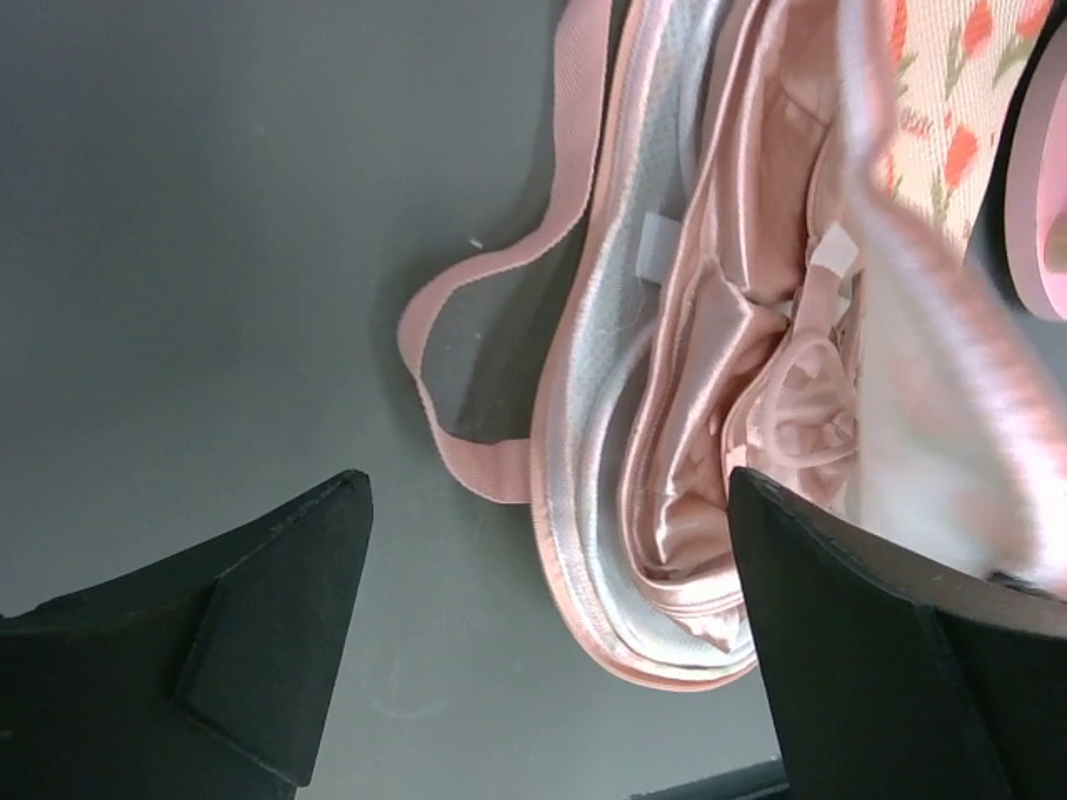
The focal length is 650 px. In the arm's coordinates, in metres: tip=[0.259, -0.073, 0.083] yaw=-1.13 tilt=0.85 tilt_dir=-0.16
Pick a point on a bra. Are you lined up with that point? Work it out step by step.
Bra: pixel (701, 385)
Where the gripper would land if lowered vertically: (438, 428)
Gap right in the picture ≈ 0.071 m
Gap up in the picture ≈ 0.013 m
Picture right, in the arm's axes = (cos(yaw), sin(yaw)) = (cos(-1.13), sin(-1.13)) = (0.427, -0.904)
Picture up, in the arm's axes = (-sin(yaw), cos(yaw)) = (0.904, 0.427)
Move = gap right · picture right + gap up · picture up = 0.071 · (0.427, -0.904) + 0.013 · (0.904, 0.427) = (0.042, -0.059) m
Goal = tip + move = (0.259, -0.073) + (0.042, -0.059) = (0.301, -0.132) m
Length of the move = √(0.042² + (-0.059)²) = 0.072 m
Lined up (within 0.02 m)? 0.072 ≥ 0.02, so no
